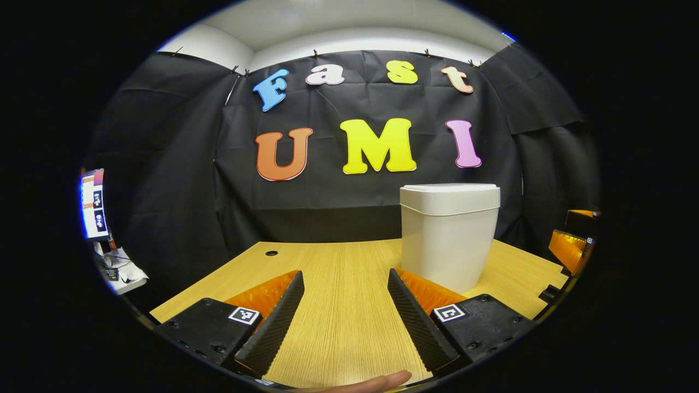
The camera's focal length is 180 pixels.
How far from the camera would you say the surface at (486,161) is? Around 67.8 cm
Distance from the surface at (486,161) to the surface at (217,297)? Around 124.0 cm
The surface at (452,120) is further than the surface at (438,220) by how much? Around 45.1 cm
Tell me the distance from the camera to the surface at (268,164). Around 74.3 cm
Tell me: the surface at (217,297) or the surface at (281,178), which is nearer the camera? The surface at (217,297)
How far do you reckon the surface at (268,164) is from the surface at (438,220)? Around 74.8 cm
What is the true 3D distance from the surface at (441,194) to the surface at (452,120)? Around 77.8 cm
